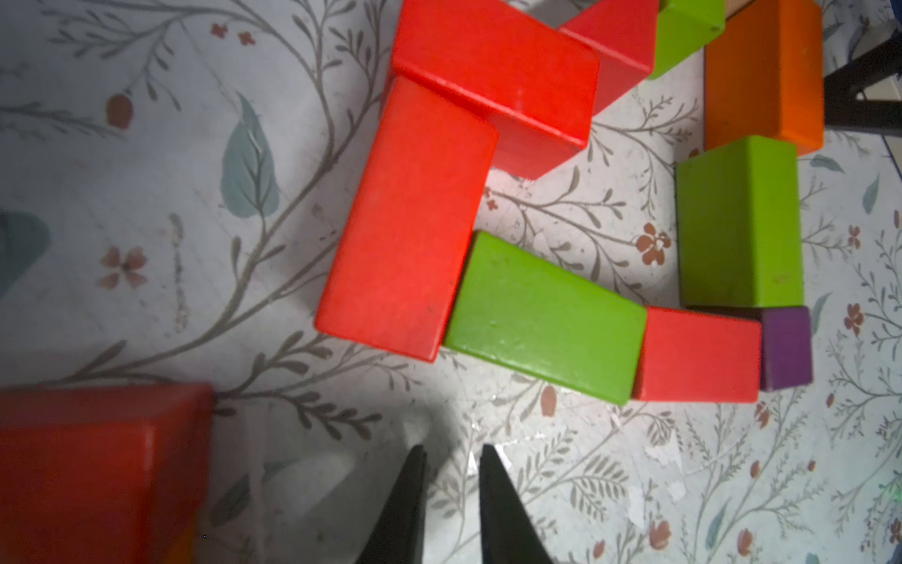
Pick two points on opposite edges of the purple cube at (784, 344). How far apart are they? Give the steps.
Actual span ≈ 2.9 cm
Edges: (782, 308), (788, 387)
Apparent span = √((788 - 782)² + (387 - 308)²) = 79 px
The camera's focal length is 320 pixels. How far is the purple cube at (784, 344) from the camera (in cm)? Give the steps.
Depth = focal length × actual span / apparent span = 320 × 2.9 / 79 = 11.7 cm
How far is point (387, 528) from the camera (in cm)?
6.5
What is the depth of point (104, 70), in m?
0.080
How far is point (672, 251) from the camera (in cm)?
14.3
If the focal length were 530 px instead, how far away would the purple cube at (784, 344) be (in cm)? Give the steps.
Depth = focal length × actual span / apparent span = 530 × 2.9 / 79 = 19.5 cm
